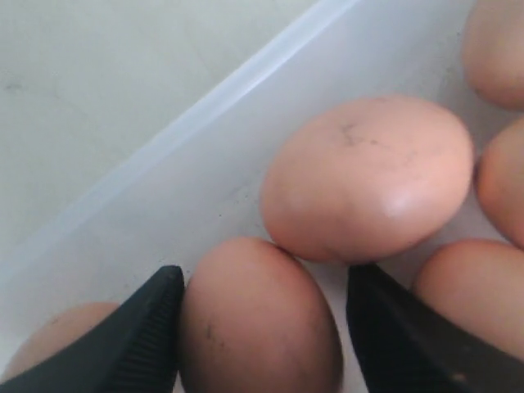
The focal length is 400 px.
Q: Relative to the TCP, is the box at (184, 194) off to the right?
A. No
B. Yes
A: A.
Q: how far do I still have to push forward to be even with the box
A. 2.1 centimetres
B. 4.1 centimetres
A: B.
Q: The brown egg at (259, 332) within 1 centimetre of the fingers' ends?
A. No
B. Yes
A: A.
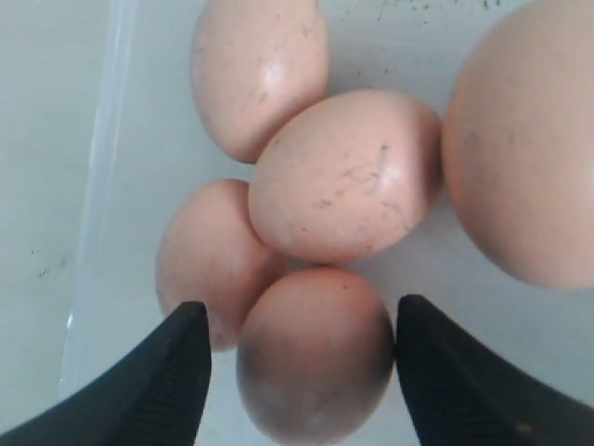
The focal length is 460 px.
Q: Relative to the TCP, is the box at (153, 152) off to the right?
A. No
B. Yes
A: A.
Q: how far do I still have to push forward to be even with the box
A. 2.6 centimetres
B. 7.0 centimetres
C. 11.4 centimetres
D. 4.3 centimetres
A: C.
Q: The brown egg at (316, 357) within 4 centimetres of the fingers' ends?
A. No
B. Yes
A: B.
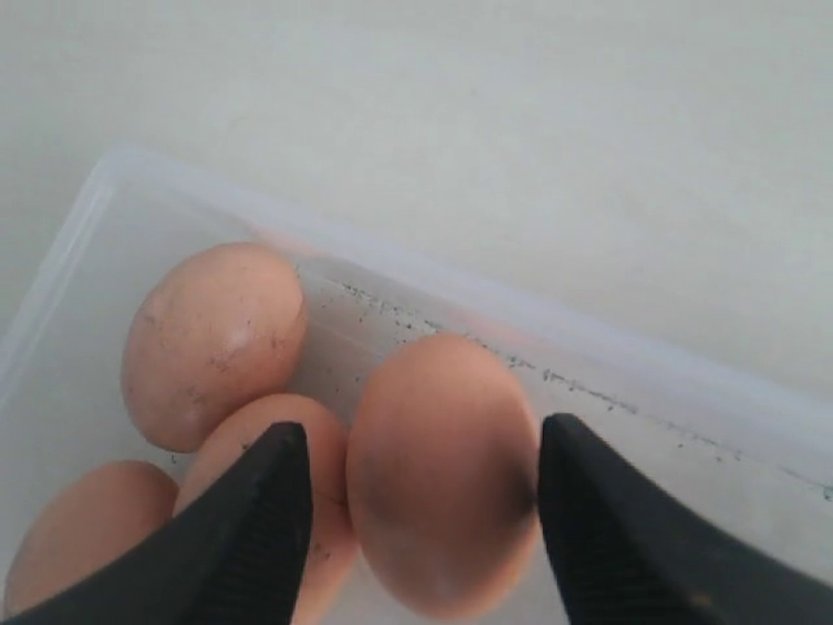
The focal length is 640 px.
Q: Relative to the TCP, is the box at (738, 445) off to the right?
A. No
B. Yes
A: B.
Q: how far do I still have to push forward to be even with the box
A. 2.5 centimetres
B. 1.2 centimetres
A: A.
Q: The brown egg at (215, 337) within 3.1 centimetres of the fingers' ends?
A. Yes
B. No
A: B.
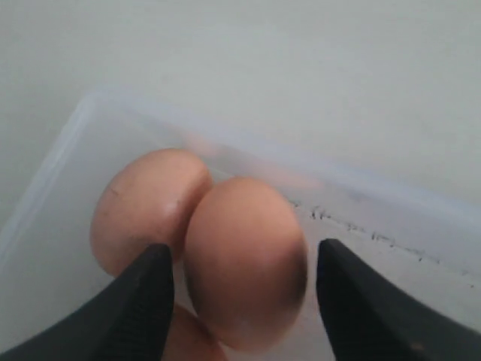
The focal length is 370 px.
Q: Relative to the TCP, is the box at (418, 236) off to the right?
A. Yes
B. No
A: A.
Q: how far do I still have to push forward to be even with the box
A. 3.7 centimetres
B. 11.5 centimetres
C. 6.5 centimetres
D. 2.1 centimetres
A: D.
